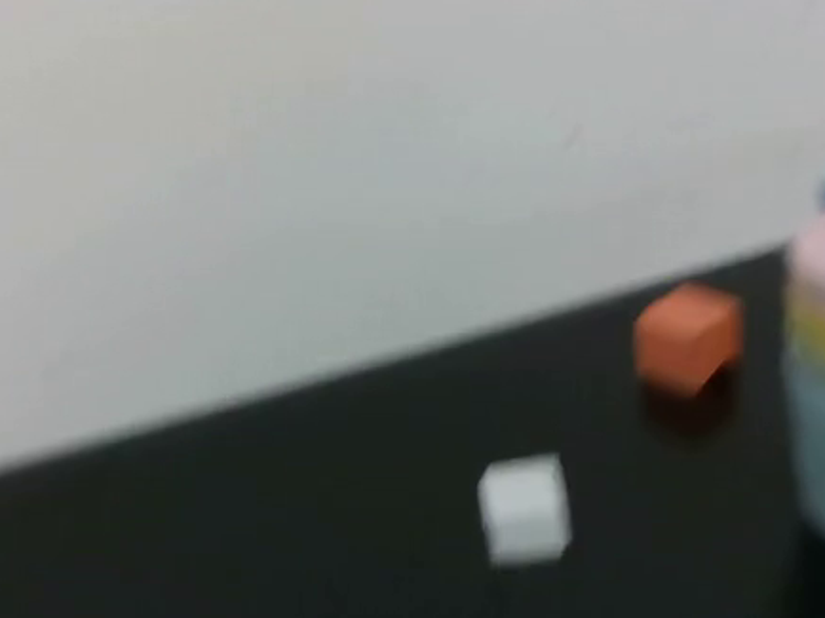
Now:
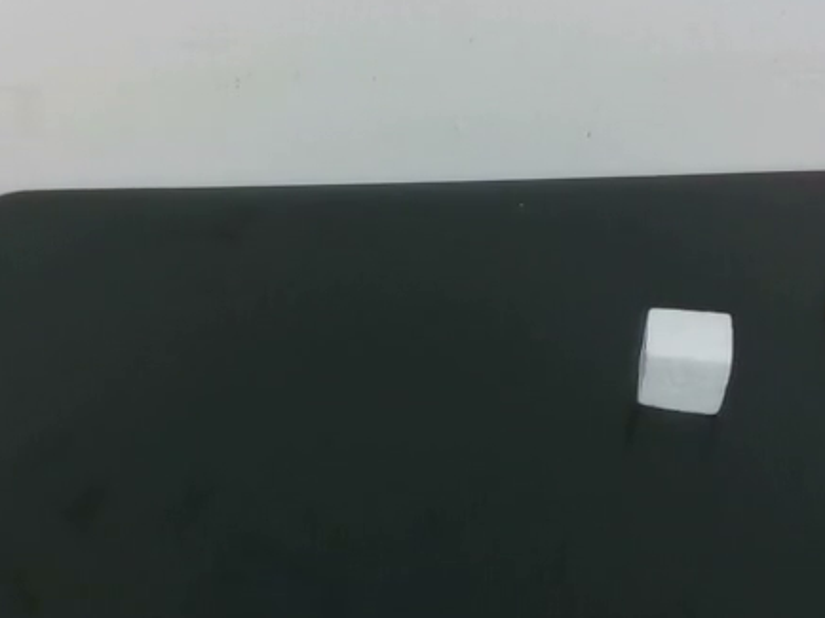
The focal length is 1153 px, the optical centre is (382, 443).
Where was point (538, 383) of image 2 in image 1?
[402, 565]
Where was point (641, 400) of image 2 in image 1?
[496, 561]
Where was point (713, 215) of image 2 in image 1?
[522, 362]
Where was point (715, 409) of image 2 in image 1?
[561, 549]
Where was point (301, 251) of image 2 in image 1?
[163, 490]
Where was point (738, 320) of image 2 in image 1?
[564, 454]
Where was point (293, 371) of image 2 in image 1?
[179, 613]
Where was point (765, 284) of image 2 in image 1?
[579, 418]
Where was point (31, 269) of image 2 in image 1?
out of view
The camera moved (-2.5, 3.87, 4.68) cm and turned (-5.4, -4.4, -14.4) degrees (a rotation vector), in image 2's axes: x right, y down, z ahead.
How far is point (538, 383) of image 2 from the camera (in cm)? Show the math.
Same point in image 1: (402, 565)
Lens distortion: small
With the camera's turn undone = (402, 565) rotated by (5.4, 4.4, 14.4) degrees = (472, 469)
Disparity in y = 469 − 383 = 86 px
Pixels from centre = 469 − 443 = 26 px
Depth = (focal length × move down − pixels from centre × move ahead) / disparity = (1153 × 3.87 − 26 × 4.68) / 86 = (4462.11 − 121.68) / 86 = 4340.43 / 86 = 50.5 cm
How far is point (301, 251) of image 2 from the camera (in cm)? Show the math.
Same point in image 1: (163, 490)
Lens distortion: small
With the camera's turn undone = (163, 490) rotated by (5.4, 4.4, 14.4) degrees = (261, 338)
Disparity in y = 338 − 251 = 87 px
Pixels from centre = 338 − 443 = -105 px
Depth = (focal length × move down − pixels from centre × move ahead) / disparity = (1153 × 3.87 − (-105) × 4.68) / 87 = (4462.11 − (-491.4)) / 87 = 4953.51 / 87 = 56.9 cm
